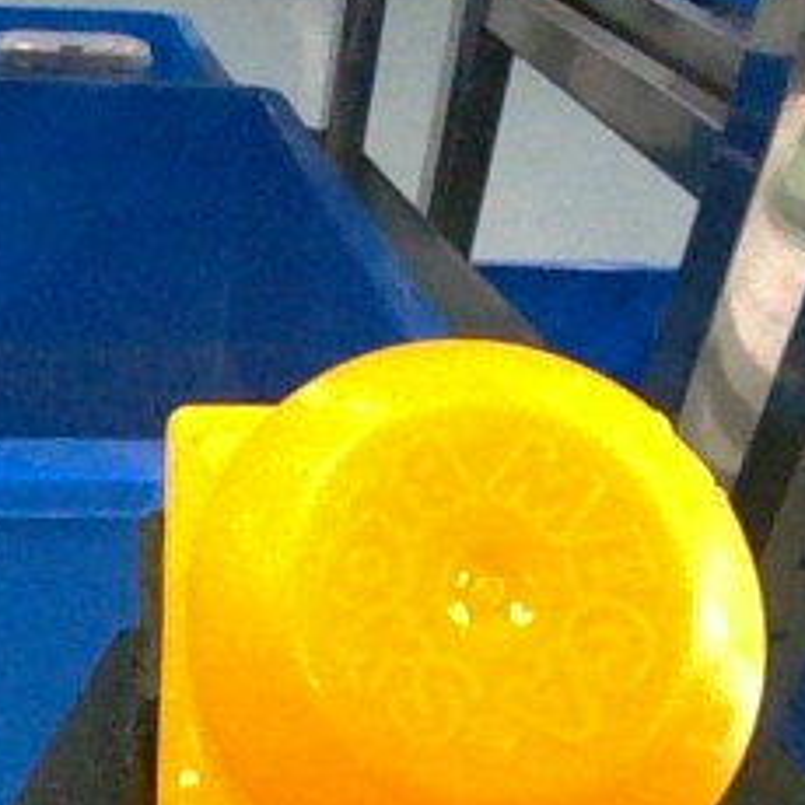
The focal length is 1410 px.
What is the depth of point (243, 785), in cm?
7.1
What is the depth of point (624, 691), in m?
0.068
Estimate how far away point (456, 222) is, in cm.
129.4
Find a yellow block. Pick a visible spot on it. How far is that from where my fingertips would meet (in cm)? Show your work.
Where the fingertips would meet: at (375, 687), depth ≈ 10.0 cm
Yellow block: at (460, 600), depth ≈ 6.8 cm
Forward = object depth - fingertip depth = 6.8 - 10.0 = -3.2 cm
Right of the fingertips ≈ 0.1 cm
Down from the fingertips ≈ -1.1 cm
Distance = √(forward² + right² + down²) = √((-3.2)² + 0.1² + (-1.1)²) = 3.4 cm
